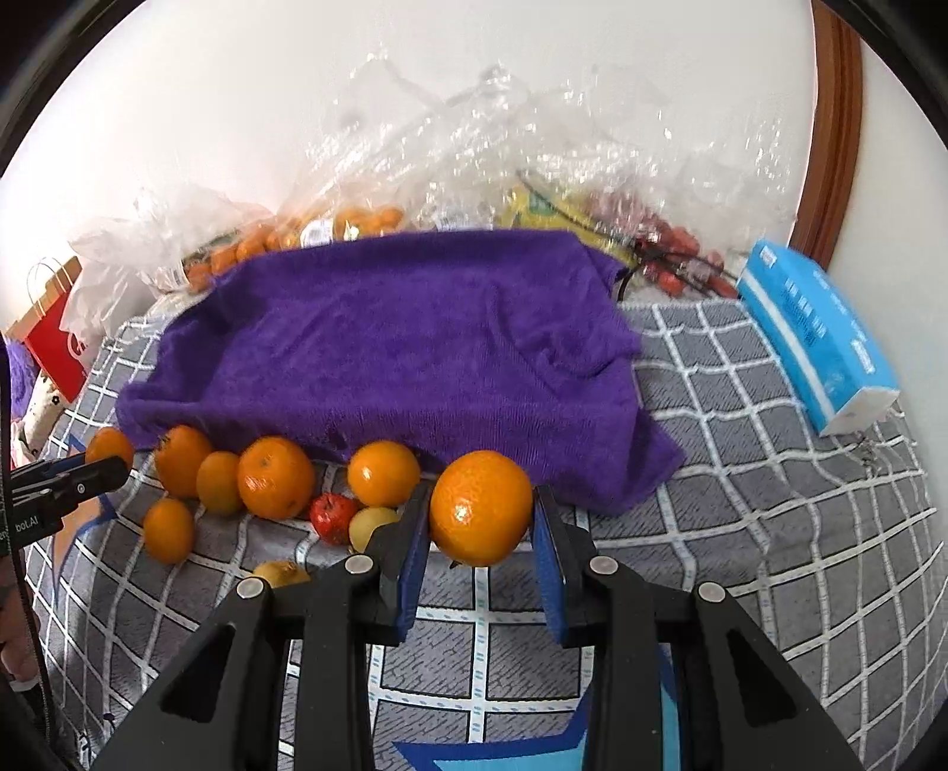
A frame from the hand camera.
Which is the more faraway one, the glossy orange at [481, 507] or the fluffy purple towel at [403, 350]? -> fluffy purple towel
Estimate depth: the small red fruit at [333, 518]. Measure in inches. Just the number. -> 6
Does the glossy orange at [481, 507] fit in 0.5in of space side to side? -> No
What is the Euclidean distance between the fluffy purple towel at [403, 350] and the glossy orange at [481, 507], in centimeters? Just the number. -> 16
